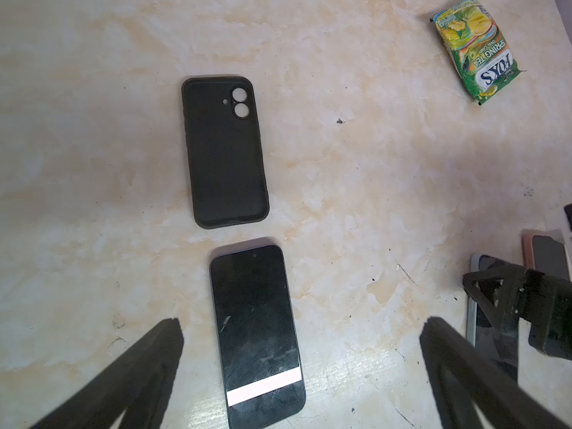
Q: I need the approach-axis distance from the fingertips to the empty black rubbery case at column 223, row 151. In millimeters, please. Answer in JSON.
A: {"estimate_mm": 198}
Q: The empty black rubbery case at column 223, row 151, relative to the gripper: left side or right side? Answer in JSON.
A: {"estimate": "left"}
